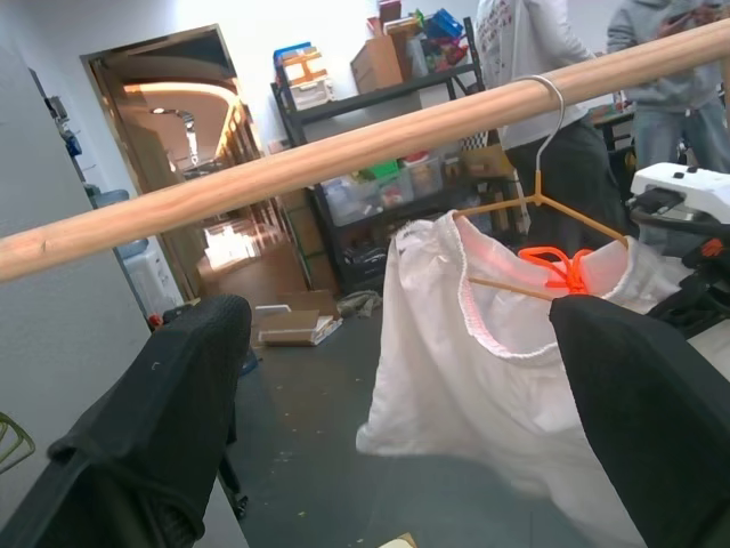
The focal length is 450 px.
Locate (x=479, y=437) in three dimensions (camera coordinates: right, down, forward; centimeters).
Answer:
(11.9, 16.8, 46.3)

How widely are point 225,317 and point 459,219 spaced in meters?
0.38

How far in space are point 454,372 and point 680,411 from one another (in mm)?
386

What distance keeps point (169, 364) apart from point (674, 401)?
3.03 inches

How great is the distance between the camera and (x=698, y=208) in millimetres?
281

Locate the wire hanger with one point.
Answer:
(538, 185)

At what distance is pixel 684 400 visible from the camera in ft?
0.21

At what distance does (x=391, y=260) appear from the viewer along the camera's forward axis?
447 mm

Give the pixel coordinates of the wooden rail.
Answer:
(284,170)

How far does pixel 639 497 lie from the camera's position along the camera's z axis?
0.08m

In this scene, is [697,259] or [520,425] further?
[520,425]

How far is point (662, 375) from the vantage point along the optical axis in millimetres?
69

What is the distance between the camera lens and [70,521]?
55mm

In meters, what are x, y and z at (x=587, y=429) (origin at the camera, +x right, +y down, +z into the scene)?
(0.045, 0.031, 0.091)

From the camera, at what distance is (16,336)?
0.58 meters

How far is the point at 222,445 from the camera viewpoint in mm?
79

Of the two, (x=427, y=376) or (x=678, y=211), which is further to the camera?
(x=427, y=376)

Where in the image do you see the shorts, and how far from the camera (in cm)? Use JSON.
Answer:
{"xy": [478, 343], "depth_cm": 39.3}

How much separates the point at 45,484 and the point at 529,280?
17.15 inches

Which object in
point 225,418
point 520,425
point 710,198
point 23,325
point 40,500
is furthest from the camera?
point 23,325
